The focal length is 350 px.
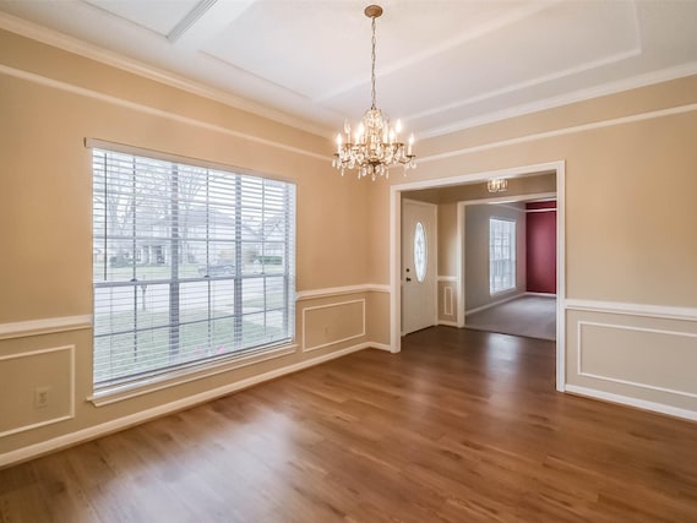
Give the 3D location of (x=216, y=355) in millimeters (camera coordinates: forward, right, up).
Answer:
(3530, -1315, -942)

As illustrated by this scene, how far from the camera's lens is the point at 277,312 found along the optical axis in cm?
408

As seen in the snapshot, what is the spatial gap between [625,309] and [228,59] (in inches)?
162

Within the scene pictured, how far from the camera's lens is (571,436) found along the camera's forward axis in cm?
261

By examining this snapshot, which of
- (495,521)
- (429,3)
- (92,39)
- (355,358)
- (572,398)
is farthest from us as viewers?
(355,358)

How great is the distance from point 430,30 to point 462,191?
165 inches

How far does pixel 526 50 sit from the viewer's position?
265 centimetres

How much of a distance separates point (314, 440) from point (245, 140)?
2933 mm

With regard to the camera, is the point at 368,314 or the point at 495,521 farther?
the point at 368,314

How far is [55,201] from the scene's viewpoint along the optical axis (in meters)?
2.59

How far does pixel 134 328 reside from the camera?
9.79ft

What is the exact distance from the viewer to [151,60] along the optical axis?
2.91m

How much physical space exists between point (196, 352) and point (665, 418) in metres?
4.20

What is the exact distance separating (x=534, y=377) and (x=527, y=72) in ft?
10.2

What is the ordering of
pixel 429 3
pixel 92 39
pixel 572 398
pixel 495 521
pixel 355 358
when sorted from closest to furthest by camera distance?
1. pixel 495 521
2. pixel 429 3
3. pixel 92 39
4. pixel 572 398
5. pixel 355 358

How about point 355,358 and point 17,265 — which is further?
point 355,358

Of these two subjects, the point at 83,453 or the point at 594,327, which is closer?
the point at 83,453

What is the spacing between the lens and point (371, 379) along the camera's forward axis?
3.89 meters

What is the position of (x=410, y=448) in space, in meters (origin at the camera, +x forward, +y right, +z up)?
(2.50, 0.46, -1.36)

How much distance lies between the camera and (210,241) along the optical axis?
3427mm

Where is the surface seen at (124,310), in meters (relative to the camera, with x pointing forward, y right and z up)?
(2.93, -1.83, -0.40)

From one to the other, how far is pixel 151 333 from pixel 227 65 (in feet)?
7.83

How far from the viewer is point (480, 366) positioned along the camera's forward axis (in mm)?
4225
